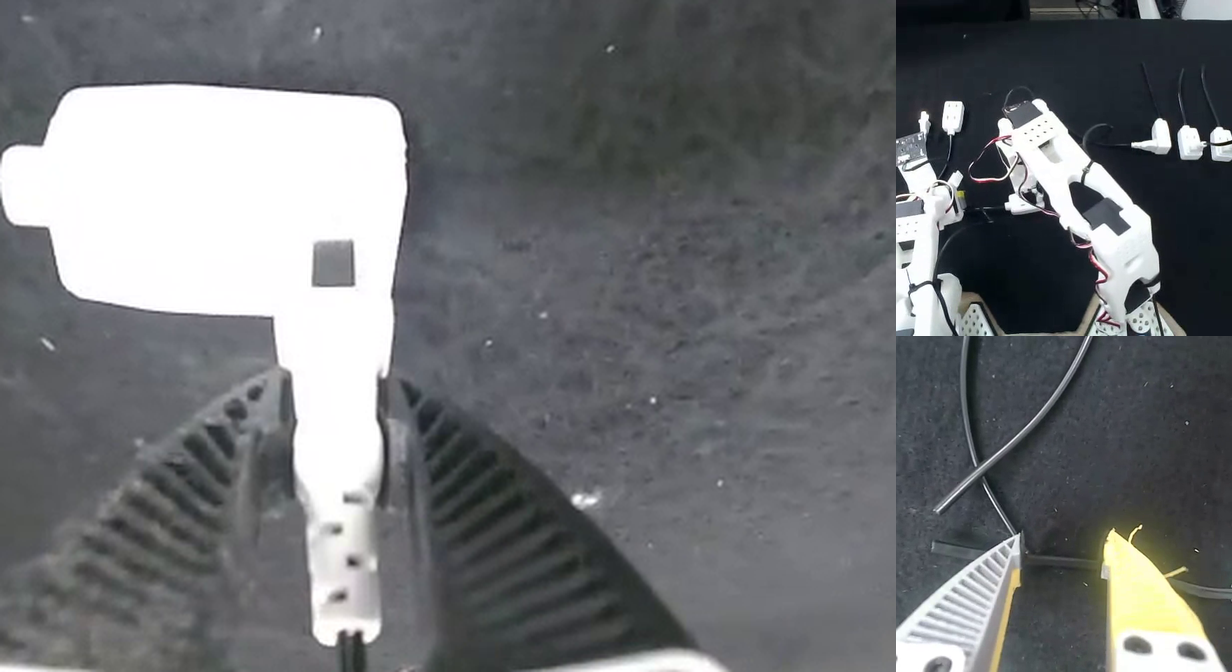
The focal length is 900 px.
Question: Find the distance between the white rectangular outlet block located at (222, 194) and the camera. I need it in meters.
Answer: around 0.120 m

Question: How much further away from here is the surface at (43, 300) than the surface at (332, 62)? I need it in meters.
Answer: around 0.028 m

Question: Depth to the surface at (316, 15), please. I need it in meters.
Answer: around 0.120 m

